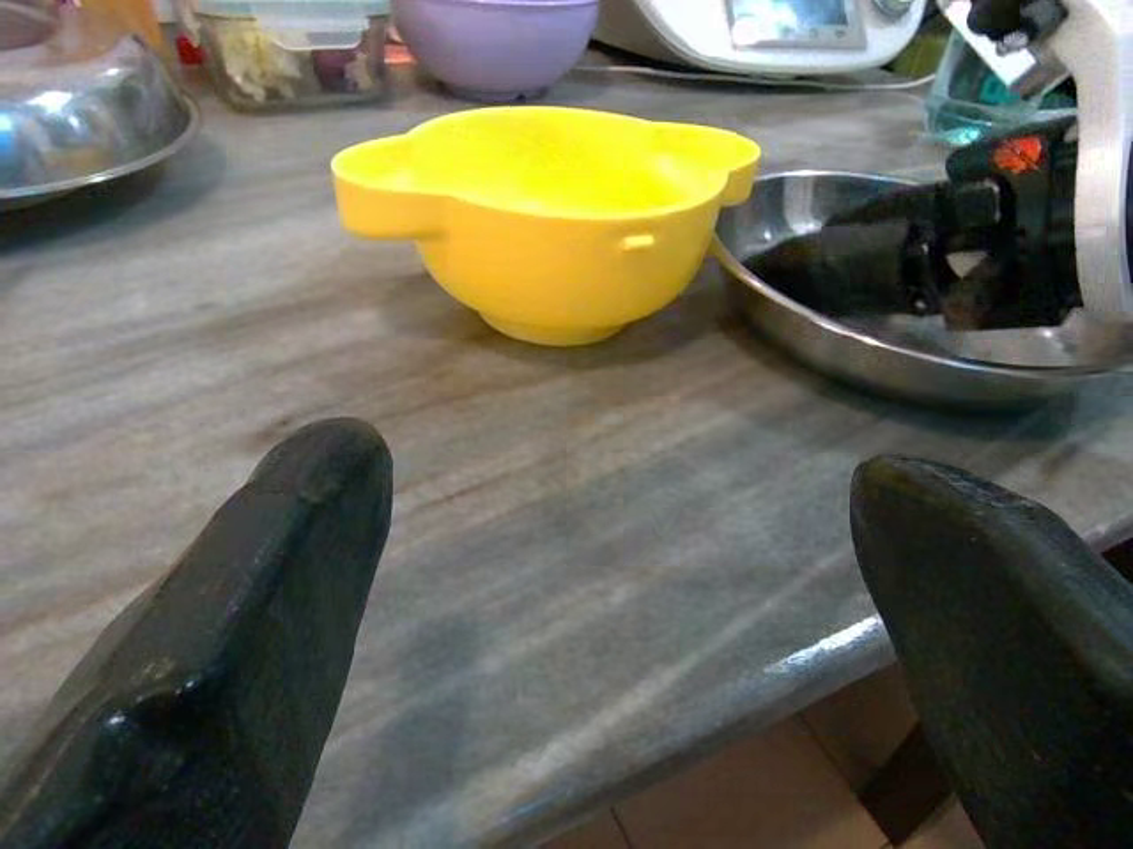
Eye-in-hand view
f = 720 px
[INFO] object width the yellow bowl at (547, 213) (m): 0.11
